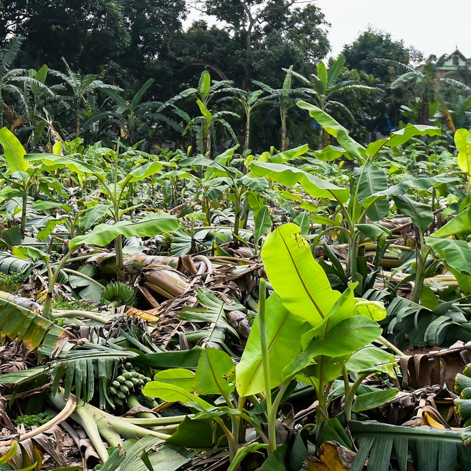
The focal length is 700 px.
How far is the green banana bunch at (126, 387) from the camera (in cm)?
400.0
